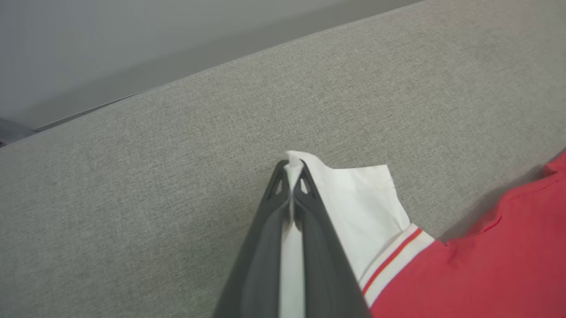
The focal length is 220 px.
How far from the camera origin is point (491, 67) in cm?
21.6

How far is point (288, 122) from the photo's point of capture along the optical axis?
0.575 feet

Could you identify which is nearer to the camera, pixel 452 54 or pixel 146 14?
pixel 452 54

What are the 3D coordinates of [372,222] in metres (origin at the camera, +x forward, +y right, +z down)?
(0.153, 0.064, 0.052)

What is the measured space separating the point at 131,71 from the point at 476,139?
1.572 ft

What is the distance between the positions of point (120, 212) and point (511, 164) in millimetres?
315

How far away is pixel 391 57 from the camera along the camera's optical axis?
21.1 centimetres

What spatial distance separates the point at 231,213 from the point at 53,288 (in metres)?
0.122

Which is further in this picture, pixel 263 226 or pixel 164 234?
pixel 164 234

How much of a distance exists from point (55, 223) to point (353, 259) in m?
0.205

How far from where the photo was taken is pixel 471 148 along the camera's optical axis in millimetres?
180

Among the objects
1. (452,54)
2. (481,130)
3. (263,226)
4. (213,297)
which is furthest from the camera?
(452,54)

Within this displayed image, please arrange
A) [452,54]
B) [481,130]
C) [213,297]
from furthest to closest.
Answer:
[452,54]
[481,130]
[213,297]

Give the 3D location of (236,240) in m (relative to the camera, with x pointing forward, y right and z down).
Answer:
(0.144, -0.031, 0.061)

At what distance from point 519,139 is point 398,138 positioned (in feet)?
0.408

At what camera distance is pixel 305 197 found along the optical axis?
3.24 inches

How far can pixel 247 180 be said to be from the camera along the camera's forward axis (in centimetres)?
15.7

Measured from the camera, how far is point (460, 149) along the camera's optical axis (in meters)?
0.179

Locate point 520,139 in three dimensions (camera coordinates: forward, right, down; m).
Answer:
(0.189, 0.220, -0.010)

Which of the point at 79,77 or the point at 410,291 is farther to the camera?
the point at 79,77

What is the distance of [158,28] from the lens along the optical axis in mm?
312

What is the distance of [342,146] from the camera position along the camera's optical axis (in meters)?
0.171

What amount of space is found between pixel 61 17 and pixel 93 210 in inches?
11.46
